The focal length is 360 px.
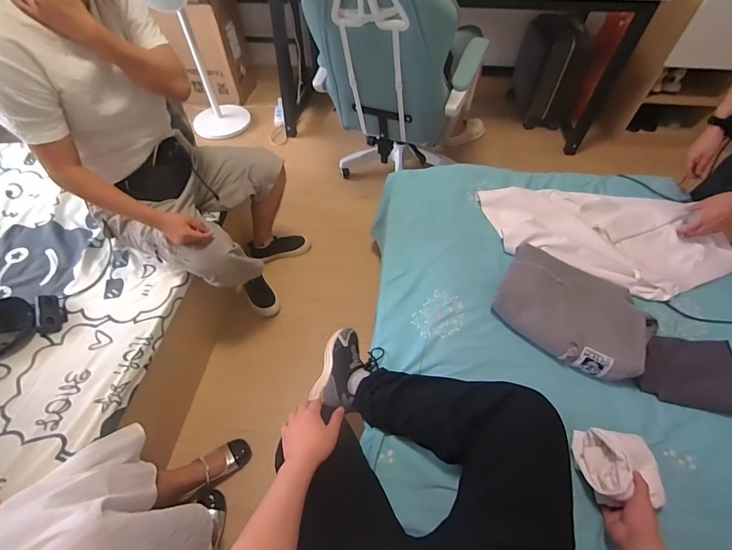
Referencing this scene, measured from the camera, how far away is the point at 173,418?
3.844 ft

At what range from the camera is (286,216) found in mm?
1774

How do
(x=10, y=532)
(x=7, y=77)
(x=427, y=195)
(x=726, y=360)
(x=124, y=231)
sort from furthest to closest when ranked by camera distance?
(x=427, y=195)
(x=124, y=231)
(x=726, y=360)
(x=7, y=77)
(x=10, y=532)

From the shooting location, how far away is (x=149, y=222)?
950 millimetres

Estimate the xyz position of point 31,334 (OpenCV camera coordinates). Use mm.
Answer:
(-913, 163, 970)

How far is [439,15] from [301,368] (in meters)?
1.245

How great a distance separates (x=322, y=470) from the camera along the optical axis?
2.170ft

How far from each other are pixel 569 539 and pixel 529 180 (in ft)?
3.742

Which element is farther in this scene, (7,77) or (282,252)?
(282,252)

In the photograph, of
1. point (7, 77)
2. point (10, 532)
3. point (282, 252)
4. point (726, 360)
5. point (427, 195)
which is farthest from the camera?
point (282, 252)

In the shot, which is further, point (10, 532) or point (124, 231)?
point (124, 231)

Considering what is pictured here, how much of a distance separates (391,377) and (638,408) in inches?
22.56

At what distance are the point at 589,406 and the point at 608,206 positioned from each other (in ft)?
2.505

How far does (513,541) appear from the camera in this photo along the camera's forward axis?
1.897ft

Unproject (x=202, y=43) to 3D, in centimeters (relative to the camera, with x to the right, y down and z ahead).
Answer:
(-103.8, -146.9, 225.5)

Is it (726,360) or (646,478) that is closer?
(646,478)

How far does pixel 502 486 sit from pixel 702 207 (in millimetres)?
1200

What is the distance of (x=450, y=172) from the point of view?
1344 millimetres

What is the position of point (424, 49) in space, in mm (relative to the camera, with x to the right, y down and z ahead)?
(194, -746, 1179)

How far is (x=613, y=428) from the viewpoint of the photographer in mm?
807

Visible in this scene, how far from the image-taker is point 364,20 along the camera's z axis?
1.168 meters

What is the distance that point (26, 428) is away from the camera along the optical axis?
0.826 meters

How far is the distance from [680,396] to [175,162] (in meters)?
1.474
